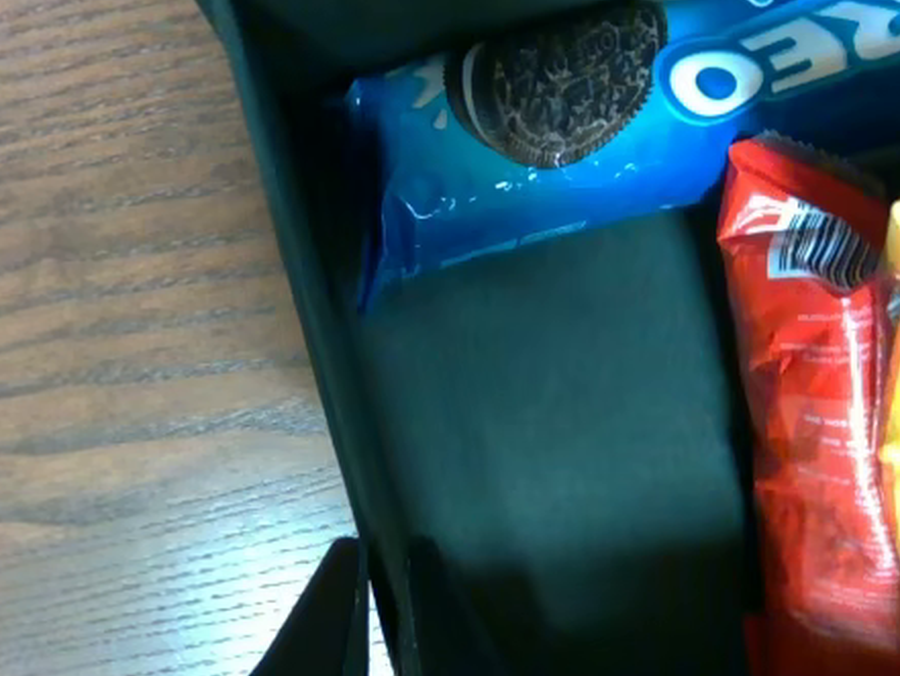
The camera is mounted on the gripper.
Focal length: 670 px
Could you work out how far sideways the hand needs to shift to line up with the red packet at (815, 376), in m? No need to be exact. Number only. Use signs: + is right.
+0.09
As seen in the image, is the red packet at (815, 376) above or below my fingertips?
above
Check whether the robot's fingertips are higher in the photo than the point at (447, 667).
yes
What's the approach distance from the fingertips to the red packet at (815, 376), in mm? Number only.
42
